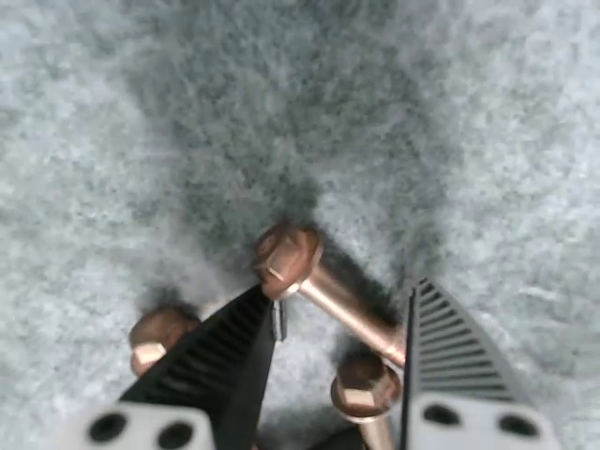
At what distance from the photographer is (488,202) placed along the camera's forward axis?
11.1cm

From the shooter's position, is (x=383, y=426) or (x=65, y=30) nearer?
(x=65, y=30)

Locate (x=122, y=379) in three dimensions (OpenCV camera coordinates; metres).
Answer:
(-0.050, 0.044, 0.121)

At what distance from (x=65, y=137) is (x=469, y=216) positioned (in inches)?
3.93

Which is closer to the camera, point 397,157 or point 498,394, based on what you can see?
point 498,394

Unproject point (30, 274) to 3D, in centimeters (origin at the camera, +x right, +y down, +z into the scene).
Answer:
(-6.7, 1.2, 10.6)

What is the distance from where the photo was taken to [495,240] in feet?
0.377

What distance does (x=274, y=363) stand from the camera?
124 millimetres

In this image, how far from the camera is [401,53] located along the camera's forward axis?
0.095m

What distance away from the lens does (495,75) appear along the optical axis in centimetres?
9.9

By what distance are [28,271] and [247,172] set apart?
0.060 metres

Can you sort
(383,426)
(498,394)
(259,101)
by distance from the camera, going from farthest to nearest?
(383,426) > (259,101) > (498,394)

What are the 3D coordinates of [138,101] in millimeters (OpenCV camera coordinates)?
(-35, -27, 93)

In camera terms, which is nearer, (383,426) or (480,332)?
(480,332)

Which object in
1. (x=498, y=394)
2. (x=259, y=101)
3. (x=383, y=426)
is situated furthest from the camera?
(x=383, y=426)

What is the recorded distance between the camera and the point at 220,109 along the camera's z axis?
9.5cm

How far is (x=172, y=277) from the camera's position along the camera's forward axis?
0.110 meters

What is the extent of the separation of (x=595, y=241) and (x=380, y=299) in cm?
6.2

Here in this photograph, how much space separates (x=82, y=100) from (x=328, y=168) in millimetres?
57

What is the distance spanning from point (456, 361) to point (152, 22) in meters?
0.092

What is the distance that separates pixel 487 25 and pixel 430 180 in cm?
3.6

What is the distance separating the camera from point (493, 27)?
9.5 centimetres

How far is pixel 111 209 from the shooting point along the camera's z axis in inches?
4.01
